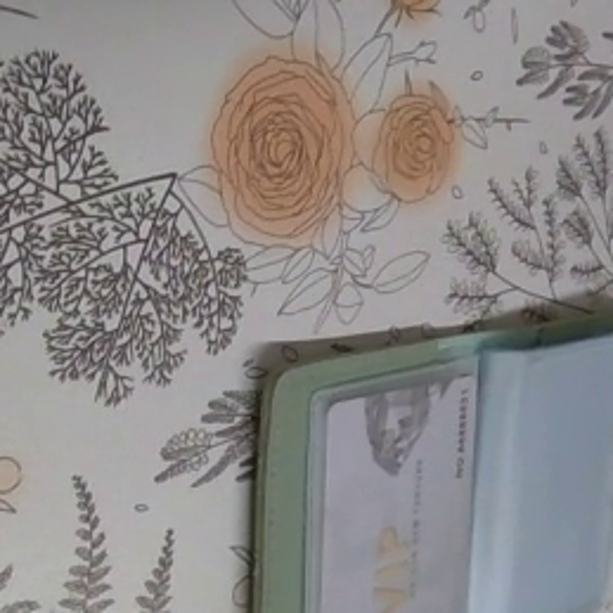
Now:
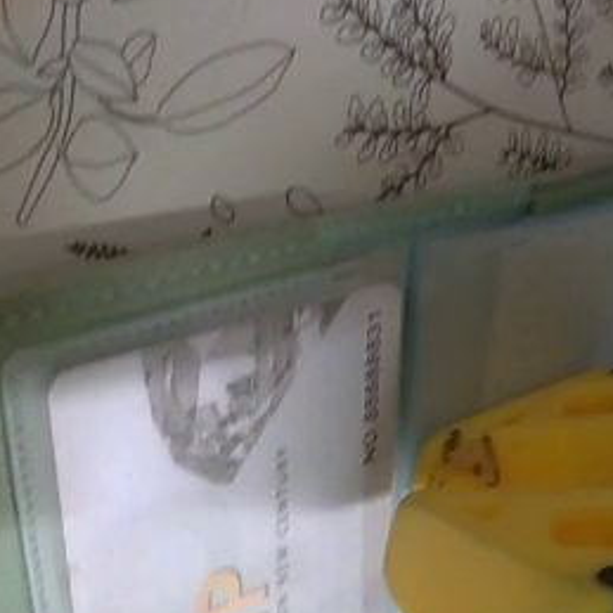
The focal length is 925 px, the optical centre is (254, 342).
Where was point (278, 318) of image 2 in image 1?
[422, 388]
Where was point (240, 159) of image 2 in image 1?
[403, 307]
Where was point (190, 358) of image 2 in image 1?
[384, 404]
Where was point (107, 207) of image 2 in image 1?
[348, 327]
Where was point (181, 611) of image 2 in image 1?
[369, 548]
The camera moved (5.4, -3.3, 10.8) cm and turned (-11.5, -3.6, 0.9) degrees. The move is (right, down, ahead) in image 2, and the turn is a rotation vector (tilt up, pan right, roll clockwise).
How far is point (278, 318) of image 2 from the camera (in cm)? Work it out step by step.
In image 1: (422, 388)
Lens distortion: small
Without the rotation = (422, 388) rotated by (11.5, 3.6, -0.9) degrees = (484, 197)
Parallax in x = 484 - 278 = 206 px
Pixels from centre = 484 - 254 = 230 px
Depth = (focal length * move right - pixels from centre * move ahead) / parallax = (925 * 5.4 - 230 * 10.8) / 206 = (4995 - 2484) / 206 = 2511 / 206 = 12.2 cm
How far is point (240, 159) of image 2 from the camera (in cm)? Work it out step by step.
In image 1: (403, 307)
Lens distortion: small
Without the rotation = (403, 307) rotated by (11.5, 3.6, -0.9) degrees = (467, 112)
Parallax in x = 467 - 240 = 227 px
Pixels from centre = 467 - 254 = 213 px
Depth = (focal length * move right - pixels from centre * move ahead) / parallax = (925 * 5.4 - 213 * 10.8) / 227 = (4995 - 2300.4) / 227 = 2694.6 / 227 = 11.9 cm
